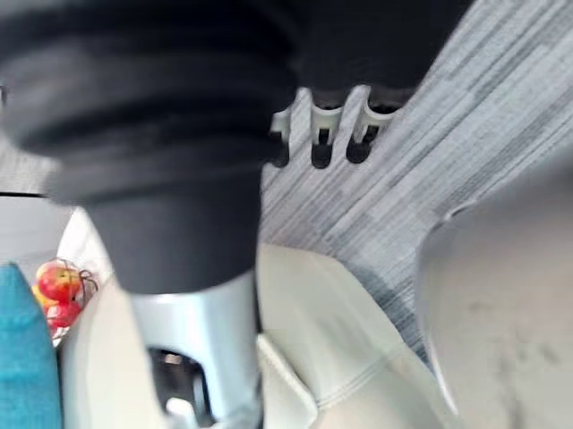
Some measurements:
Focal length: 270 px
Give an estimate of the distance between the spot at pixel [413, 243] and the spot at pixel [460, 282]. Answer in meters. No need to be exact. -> I get 0.47 meters.
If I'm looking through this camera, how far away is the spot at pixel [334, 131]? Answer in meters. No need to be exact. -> Approximately 0.15 meters.
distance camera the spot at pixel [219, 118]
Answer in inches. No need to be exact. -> That's 2 inches.
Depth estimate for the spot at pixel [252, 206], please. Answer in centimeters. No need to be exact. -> Depth: 6 centimeters.
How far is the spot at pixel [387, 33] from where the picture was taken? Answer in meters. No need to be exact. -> That's 0.06 meters.
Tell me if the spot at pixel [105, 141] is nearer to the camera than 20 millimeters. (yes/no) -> no
